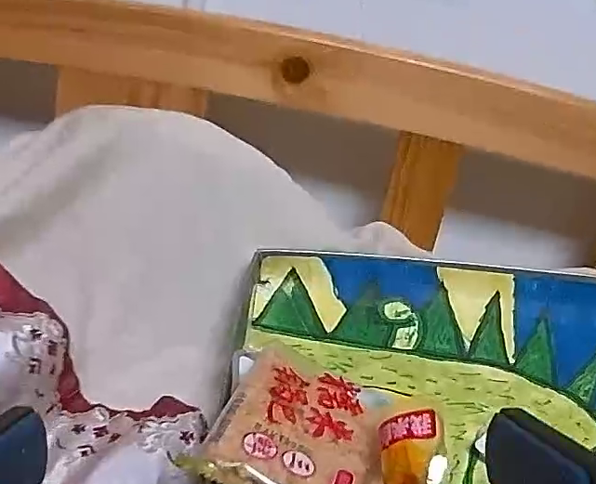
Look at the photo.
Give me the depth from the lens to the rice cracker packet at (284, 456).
291mm

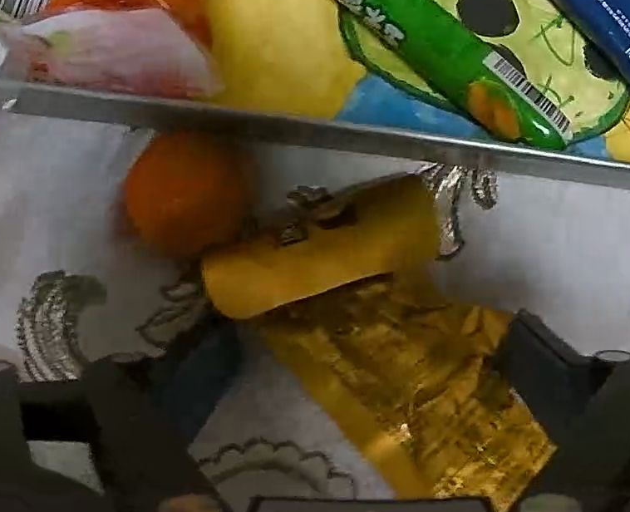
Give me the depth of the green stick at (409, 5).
160mm

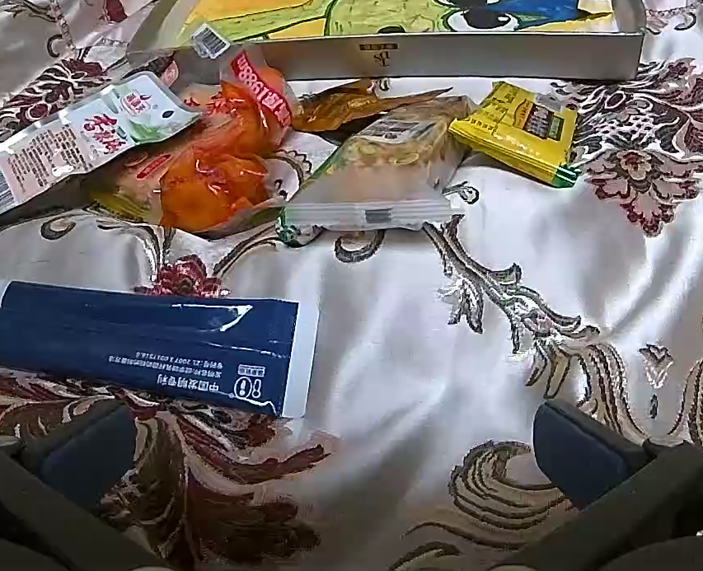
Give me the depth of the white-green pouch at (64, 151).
321mm

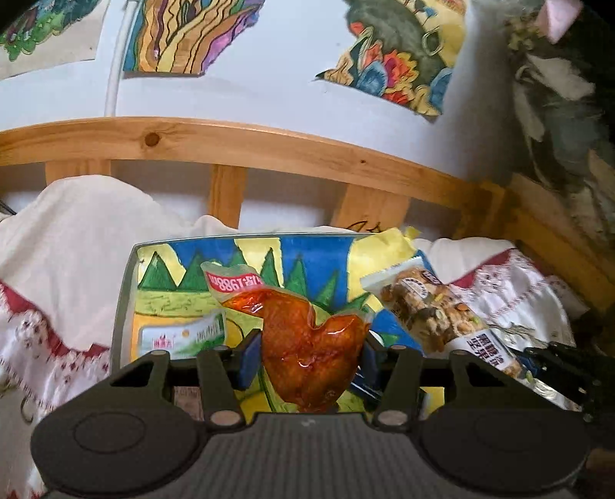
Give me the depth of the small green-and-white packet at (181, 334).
250mm

